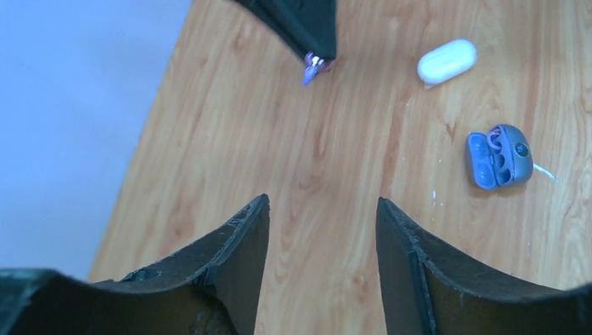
What's the length of the vector from pixel (35, 45) to pixel (238, 230)? (in cm) Answer: ~54.6 centimeters
Taking depth into account, what's the distance between pixel (403, 216) and pixel (55, 92)? (in cm) Answer: ~56.6 centimeters
Measure the straight-line distance from pixel (292, 8) to pixel (335, 48). (in cm) Answer: ~3.5 centimeters
Is pixel (335, 48) further away from the camera than pixel (238, 230)? Answer: yes
How far away from the viewer does pixel (292, 8) sit? (in cm) Answer: ~22.2 centimeters
